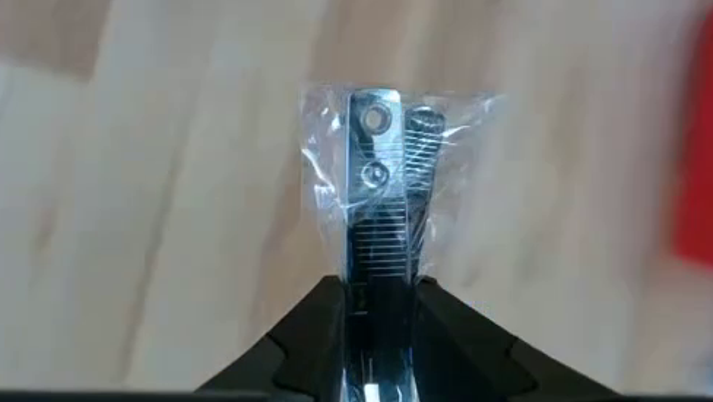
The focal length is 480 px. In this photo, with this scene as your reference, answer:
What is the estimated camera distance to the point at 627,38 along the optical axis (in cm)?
23.5

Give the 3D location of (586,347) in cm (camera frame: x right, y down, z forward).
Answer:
(10.8, 6.9, 22.5)

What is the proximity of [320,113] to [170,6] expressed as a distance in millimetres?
140

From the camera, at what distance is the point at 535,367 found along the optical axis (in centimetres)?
6.6

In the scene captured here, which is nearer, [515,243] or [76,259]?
[76,259]

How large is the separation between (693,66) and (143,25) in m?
0.26

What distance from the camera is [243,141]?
7.99 inches

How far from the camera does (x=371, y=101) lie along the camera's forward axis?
3.87 inches

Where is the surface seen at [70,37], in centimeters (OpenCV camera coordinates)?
(-12.0, -6.8, 19.3)

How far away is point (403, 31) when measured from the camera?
0.22m

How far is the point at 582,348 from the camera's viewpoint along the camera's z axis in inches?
8.85

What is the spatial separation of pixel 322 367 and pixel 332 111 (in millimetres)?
54

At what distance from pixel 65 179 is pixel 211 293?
7.7 centimetres

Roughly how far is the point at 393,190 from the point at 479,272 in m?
0.13

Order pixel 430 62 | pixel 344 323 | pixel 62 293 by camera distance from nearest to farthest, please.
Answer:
1. pixel 344 323
2. pixel 62 293
3. pixel 430 62

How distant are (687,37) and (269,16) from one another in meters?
0.20

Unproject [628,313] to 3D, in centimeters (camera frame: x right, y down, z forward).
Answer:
(12.9, 5.4, 22.9)

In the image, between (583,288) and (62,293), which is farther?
(583,288)

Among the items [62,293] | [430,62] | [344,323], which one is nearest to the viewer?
[344,323]

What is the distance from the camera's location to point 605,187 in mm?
230

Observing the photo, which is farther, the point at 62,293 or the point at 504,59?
the point at 504,59

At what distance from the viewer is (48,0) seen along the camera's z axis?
7.56 inches

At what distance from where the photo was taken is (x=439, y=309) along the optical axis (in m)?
0.09
